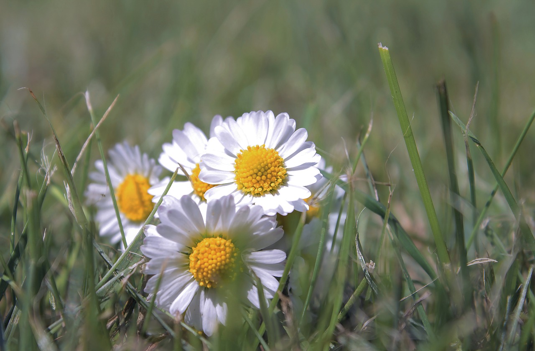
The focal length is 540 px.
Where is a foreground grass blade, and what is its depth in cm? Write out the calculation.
Pixel: (414, 155)
Edges: (380, 44), (446, 265)
Size in the image = sqrt((446 - 380)^2 + (265 - 44)^2) = 231 px
Physical size ≈ 3.7 cm
Depth = focal length * physical size / size in the image = 540 * 3.7 / 231 = 8.6 cm
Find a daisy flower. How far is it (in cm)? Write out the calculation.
Pixel: (210, 258)
Edges: (143, 271), (280, 238)
Size in the image = sqrt((280 - 143)^2 + (271 - 238)^2) = 141 px
Physical size ≈ 2.1 cm
Depth = focal length * physical size / size in the image = 540 * 2.1 / 141 = 8.0 cm
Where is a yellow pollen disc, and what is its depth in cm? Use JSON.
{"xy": [259, 170], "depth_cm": 8.7}
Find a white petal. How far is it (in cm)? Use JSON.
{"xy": [209, 313], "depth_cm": 8.2}
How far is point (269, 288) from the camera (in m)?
0.083
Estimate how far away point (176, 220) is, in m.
0.081
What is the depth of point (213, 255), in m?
0.082
